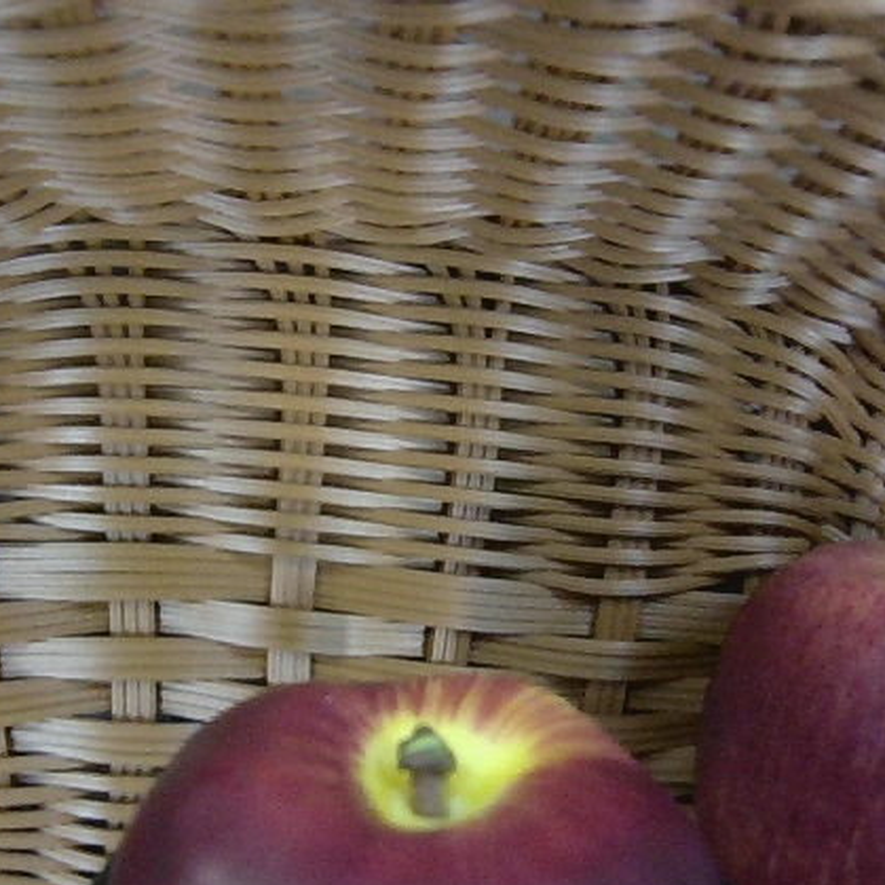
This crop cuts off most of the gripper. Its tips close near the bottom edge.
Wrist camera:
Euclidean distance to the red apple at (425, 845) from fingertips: 0.053 meters
